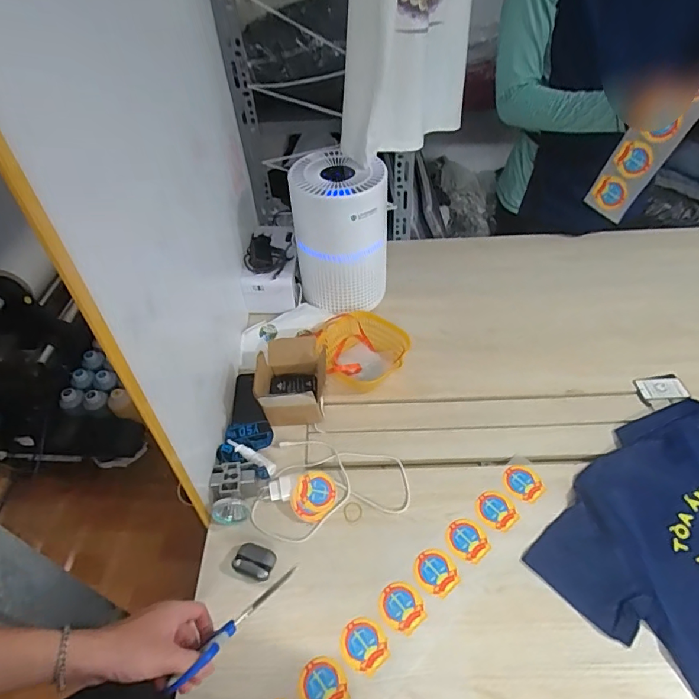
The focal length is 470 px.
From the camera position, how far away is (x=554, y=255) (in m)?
1.252

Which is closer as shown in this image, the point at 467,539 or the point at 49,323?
the point at 467,539

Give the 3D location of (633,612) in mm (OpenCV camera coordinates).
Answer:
(406, 376, 673)

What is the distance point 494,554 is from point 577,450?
258mm

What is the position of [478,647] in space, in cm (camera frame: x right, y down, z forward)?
(17.9, 41.2, 65.2)

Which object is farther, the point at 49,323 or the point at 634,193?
the point at 49,323

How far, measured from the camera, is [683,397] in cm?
91.8

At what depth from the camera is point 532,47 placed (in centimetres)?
105.8

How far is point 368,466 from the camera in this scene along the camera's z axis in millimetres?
845

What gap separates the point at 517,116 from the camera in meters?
1.161

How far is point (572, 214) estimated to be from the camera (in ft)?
4.163

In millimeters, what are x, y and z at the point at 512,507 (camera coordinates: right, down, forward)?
(270, 261, 781)

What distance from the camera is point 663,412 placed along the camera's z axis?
88.2 centimetres

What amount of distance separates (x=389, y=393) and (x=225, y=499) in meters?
0.375

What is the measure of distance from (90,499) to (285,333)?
3.937 feet

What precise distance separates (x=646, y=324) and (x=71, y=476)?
1881mm

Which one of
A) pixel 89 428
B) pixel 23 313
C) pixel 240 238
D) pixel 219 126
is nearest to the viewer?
pixel 219 126

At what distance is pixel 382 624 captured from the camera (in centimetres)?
67.0

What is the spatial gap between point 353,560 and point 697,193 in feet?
8.414

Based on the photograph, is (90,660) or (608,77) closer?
(90,660)

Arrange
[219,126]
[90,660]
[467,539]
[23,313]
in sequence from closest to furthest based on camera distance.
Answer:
[90,660] < [467,539] < [219,126] < [23,313]

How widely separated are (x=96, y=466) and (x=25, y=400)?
33.3 centimetres

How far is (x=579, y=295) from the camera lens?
115.3cm
